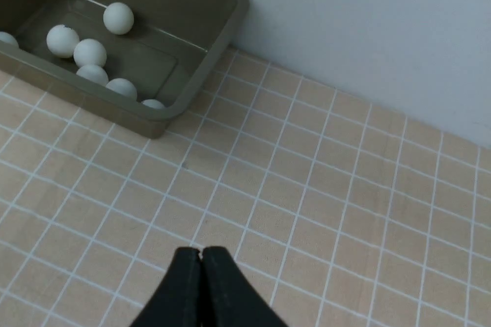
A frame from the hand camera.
- What's the camera's distance to the plain ball at (90, 52) in cm?
- 55.2 cm.
- Looking at the plain ball at (90, 52), how wide is it in cm?
- 4.0 cm.
- How far off is the plain ball at (90, 52) from the small white matte ball at (127, 87) in cm?
- 7.1 cm.
- Depth reading at the small white matte ball at (127, 87) in cm?
- 53.0 cm.
